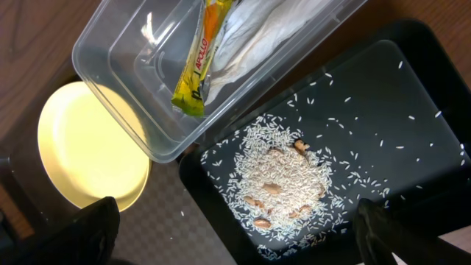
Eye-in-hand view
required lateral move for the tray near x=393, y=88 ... right
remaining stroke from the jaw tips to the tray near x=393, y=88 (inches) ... 6
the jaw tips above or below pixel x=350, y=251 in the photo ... above
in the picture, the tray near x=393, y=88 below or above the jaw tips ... above
